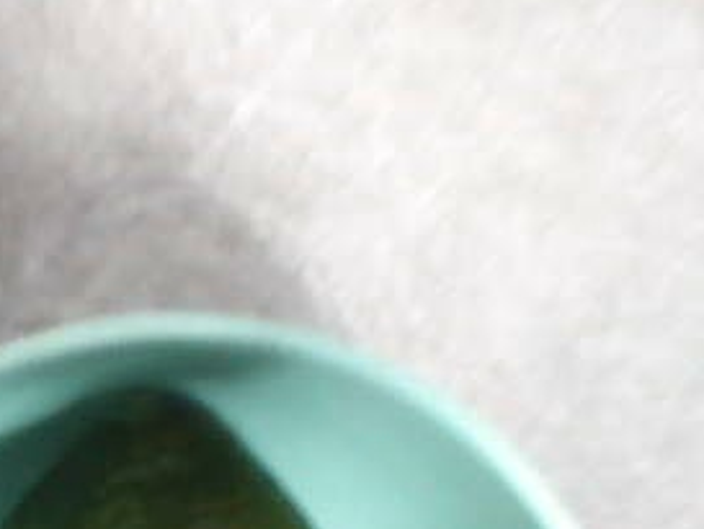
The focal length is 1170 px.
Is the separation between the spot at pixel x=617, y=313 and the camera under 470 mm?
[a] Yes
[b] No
a
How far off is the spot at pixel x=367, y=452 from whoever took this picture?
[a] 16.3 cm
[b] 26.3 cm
a
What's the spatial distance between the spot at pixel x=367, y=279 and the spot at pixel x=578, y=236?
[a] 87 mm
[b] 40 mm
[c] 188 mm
b
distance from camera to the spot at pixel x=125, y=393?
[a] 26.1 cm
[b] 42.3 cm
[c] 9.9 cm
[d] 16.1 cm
d
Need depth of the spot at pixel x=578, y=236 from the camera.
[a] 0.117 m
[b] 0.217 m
b
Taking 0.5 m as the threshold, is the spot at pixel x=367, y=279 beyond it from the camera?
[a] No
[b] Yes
a
